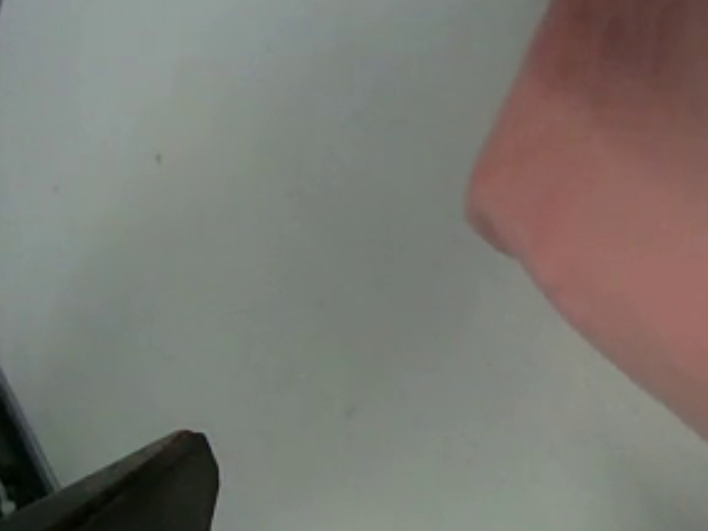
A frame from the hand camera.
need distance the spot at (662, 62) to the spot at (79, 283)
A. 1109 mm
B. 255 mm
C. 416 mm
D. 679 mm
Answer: C
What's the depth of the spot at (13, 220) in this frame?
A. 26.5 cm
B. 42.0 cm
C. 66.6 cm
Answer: C
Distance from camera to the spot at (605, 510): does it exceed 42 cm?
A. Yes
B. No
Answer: B
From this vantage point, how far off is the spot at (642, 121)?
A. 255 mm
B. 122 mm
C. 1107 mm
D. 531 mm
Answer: A
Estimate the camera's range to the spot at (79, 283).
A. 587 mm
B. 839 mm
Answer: A
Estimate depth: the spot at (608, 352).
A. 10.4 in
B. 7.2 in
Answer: A
